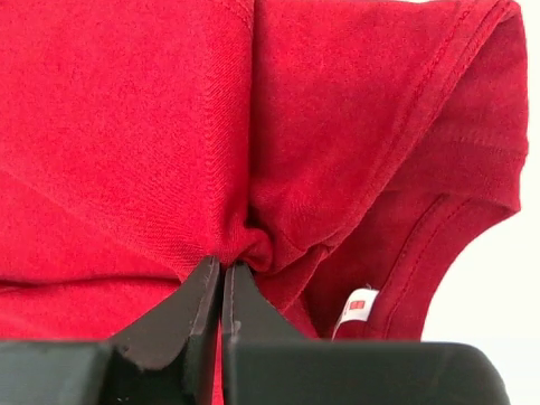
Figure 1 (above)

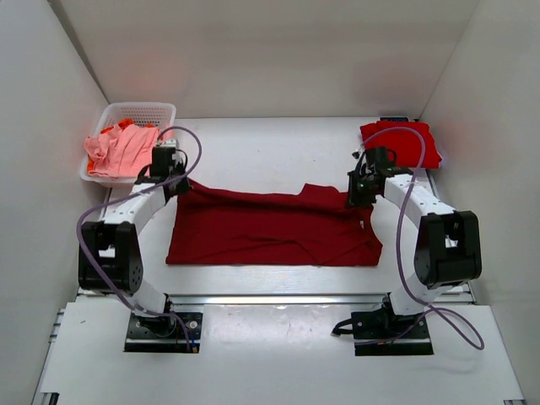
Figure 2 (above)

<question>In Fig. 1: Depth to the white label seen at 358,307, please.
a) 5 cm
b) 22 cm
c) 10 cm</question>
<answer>b) 22 cm</answer>
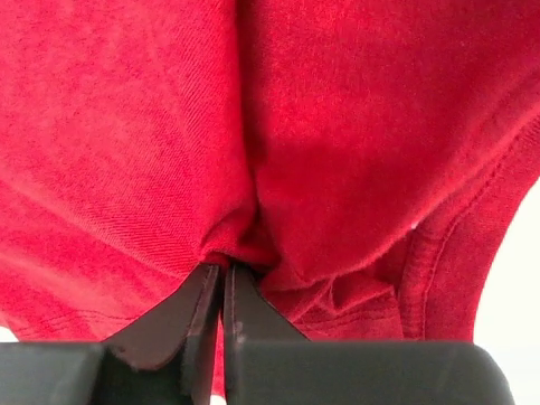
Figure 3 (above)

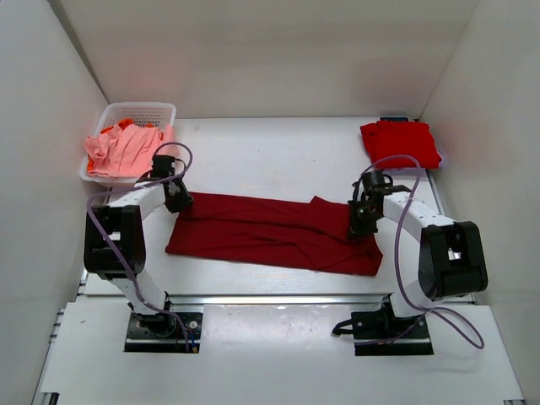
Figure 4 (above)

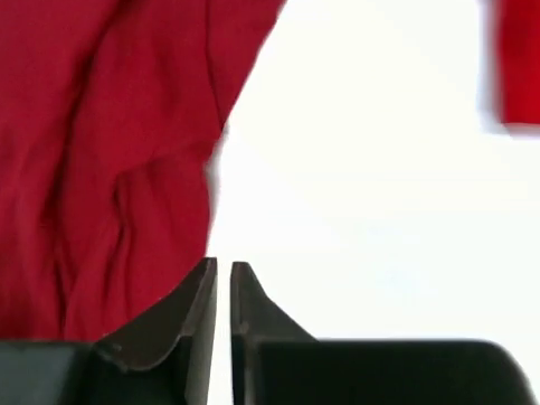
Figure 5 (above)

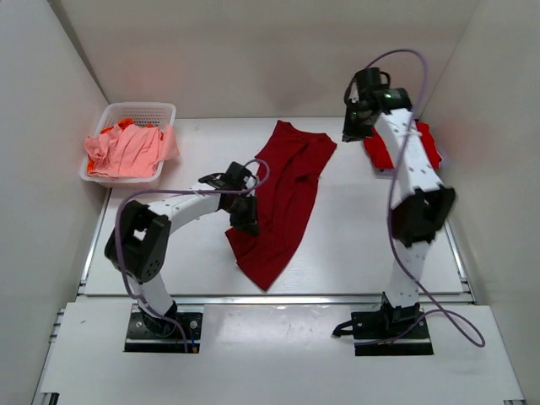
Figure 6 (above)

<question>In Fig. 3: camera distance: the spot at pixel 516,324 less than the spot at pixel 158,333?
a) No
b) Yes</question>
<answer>a) No</answer>
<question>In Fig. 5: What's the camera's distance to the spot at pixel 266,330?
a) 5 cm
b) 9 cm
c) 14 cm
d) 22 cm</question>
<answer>b) 9 cm</answer>
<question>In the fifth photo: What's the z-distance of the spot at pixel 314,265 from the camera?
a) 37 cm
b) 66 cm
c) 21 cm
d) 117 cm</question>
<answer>a) 37 cm</answer>
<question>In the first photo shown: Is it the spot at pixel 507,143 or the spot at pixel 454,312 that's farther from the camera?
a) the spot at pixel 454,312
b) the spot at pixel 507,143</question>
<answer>a) the spot at pixel 454,312</answer>
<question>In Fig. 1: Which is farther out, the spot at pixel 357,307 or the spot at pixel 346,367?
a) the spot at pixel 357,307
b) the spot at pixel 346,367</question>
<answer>a) the spot at pixel 357,307</answer>
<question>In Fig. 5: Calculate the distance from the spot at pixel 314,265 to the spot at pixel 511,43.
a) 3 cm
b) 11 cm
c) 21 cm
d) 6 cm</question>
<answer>c) 21 cm</answer>
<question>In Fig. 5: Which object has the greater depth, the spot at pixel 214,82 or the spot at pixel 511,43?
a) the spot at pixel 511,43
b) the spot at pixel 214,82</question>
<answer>b) the spot at pixel 214,82</answer>
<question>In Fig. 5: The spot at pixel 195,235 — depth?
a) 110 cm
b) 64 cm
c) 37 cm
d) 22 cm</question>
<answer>c) 37 cm</answer>
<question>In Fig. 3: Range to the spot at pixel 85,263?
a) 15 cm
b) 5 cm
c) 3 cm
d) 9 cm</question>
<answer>a) 15 cm</answer>
